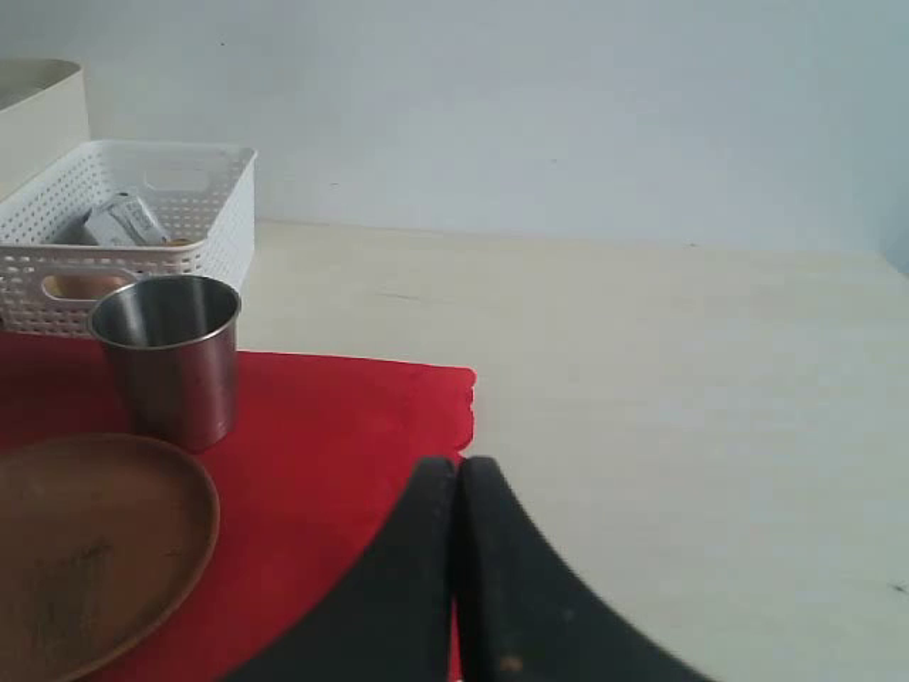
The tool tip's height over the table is 19.7 centimeters.
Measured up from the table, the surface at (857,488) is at 0.0 centimeters.
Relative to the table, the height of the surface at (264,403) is 1.7 centimeters.
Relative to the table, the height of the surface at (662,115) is 12.7 centimeters.
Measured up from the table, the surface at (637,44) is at 18.5 centimeters.
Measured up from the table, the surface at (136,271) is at 7.5 centimeters.
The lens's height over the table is 28.7 centimeters.
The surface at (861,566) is 0.0 centimeters above the table.
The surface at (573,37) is 18.7 centimeters above the table.
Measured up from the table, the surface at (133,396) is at 5.1 centimeters.
